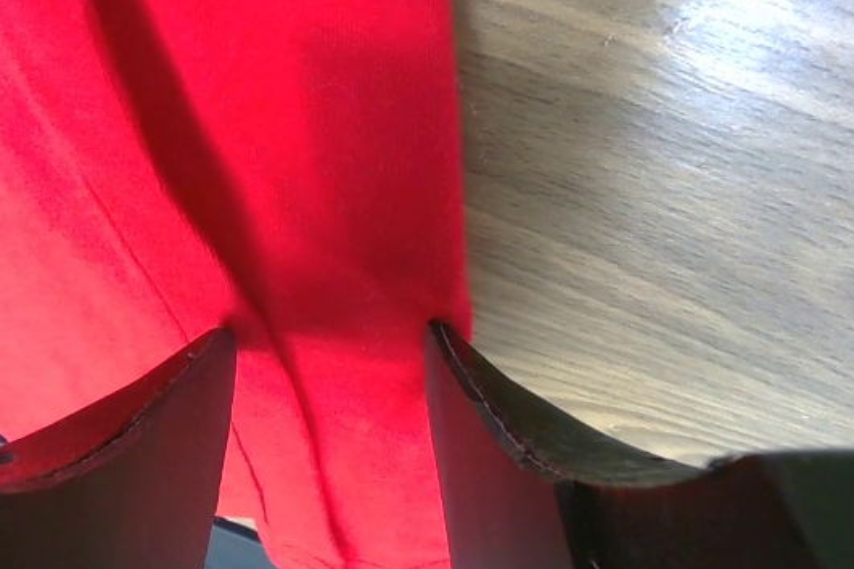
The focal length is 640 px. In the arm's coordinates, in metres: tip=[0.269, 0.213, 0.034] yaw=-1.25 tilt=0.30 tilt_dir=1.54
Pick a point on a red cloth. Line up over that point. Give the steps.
Red cloth: at (76, 108)
Where the gripper would land: (329, 336)
Error right in the picture ≈ -0.048 m
Error up in the picture ≈ 0.055 m
Picture right, in the arm's axes = (cos(yaw), sin(yaw)) = (cos(-1.25), sin(-1.25)) = (0.315, -0.949)
Picture up, in the arm's axes = (-sin(yaw), cos(yaw)) = (0.949, 0.315)
Move = error right × picture right + error up × picture up = -0.048 × (0.315, -0.949) + 0.055 × (0.949, 0.315) = (0.037, 0.063) m
New position = tip + move = (0.269, 0.213) + (0.037, 0.063) = (0.306, 0.276) m
Distance to move = √(0.037² + 0.063²) = 0.073 m
Lined up before the move (within 0.02 m)? 0.073 ≥ 0.02, so no
